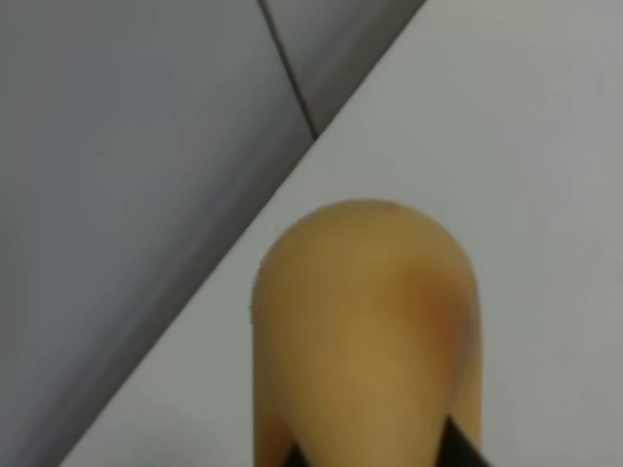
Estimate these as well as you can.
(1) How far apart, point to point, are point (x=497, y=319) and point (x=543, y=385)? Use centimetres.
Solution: 3.6 cm
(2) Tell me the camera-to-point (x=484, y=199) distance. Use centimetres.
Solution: 35.9 cm
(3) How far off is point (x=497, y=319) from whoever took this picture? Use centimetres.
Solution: 33.1 cm
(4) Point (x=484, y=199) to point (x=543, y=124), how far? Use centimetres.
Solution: 5.3 cm
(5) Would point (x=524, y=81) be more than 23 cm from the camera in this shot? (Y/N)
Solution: Y
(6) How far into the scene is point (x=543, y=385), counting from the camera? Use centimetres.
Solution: 31.4 cm
